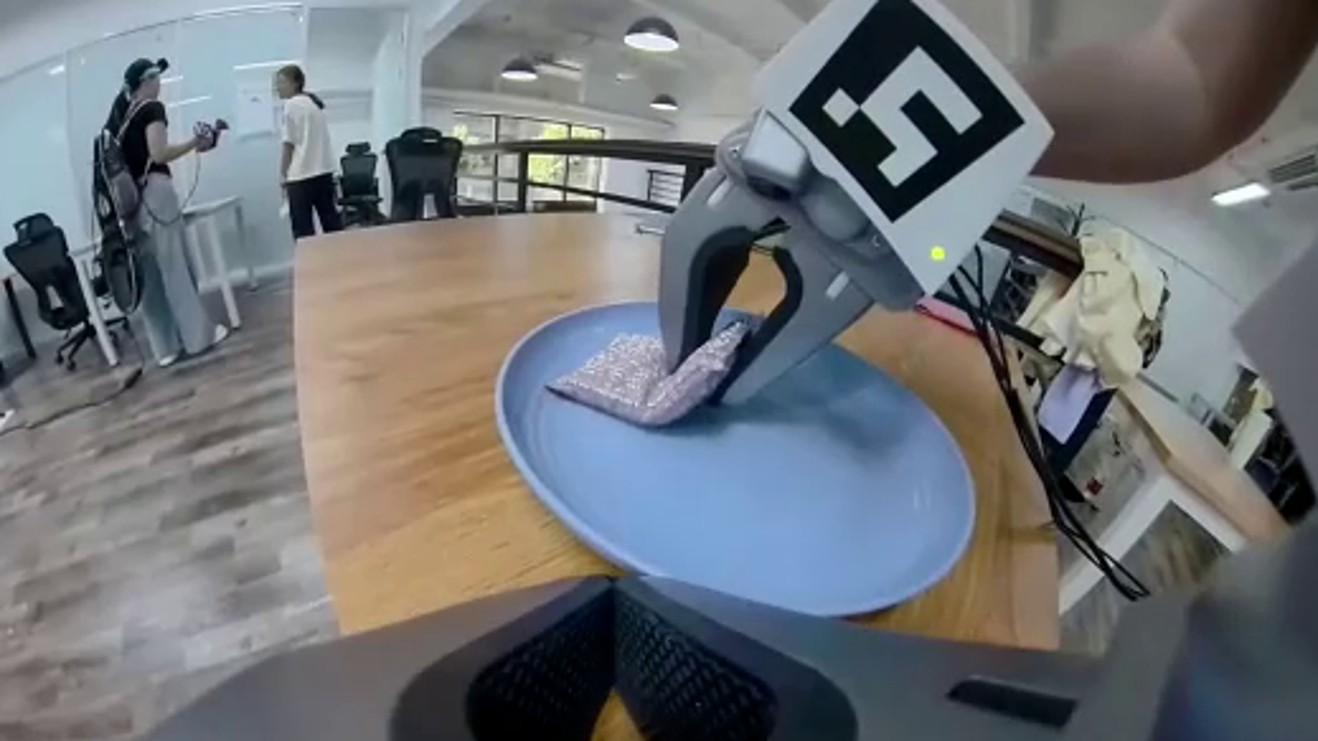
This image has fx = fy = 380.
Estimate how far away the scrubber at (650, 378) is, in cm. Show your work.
Real span ≈ 10.0 cm
Endpoints: (552, 391), (729, 369)
Span in pixels = √((729 − 552)² + (391 − 369)²) = 178 px
Distance from the camera = focal length × real span / span in pixels = 380 × 10.0 / 178 = 21.3 cm
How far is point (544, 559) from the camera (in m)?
0.14
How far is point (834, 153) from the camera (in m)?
0.11
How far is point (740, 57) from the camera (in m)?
5.20
